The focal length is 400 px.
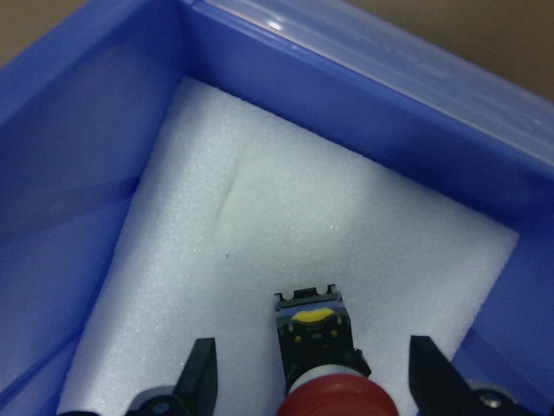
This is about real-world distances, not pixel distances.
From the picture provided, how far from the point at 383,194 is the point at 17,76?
144 millimetres

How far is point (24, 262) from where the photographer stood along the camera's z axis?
0.12 metres

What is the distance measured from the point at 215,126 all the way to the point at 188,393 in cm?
11.2

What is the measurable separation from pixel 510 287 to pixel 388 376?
2.78 inches

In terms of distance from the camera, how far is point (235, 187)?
18.4 cm

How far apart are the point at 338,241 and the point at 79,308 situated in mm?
122

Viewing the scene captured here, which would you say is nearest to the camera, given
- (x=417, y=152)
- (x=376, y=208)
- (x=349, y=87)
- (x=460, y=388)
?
(x=460, y=388)

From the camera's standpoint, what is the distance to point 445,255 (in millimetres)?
188

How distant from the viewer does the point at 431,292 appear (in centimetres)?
19.0

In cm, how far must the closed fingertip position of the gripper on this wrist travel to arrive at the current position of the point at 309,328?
1.7

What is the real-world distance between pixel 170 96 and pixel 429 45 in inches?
4.34

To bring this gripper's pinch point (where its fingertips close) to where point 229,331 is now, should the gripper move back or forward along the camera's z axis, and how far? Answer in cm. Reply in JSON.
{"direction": "forward", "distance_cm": 3.2}

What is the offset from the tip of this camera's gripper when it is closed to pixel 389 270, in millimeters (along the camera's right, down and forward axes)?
(39, -29, 29)

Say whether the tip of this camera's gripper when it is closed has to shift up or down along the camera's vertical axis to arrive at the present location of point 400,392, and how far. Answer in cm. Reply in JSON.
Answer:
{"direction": "down", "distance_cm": 3.2}

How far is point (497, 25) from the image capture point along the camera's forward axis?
20.0cm

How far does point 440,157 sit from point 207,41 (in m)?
0.10

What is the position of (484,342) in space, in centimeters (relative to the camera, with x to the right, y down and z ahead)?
(9.2, 6.0, 18.0)

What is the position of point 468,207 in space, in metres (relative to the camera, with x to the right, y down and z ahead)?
(0.088, -0.001, 0.187)

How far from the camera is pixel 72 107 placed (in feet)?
0.36

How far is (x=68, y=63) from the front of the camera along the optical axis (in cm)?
10.2

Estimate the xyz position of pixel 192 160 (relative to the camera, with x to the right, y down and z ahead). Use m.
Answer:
(-0.039, -0.022, 0.182)

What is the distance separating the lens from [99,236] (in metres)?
0.17

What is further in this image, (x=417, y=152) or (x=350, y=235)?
(x=350, y=235)

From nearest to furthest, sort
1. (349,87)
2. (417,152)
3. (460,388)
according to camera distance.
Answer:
(460,388), (349,87), (417,152)

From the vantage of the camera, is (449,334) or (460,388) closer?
(460,388)

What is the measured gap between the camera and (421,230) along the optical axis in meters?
0.19

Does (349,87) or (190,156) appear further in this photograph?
(190,156)
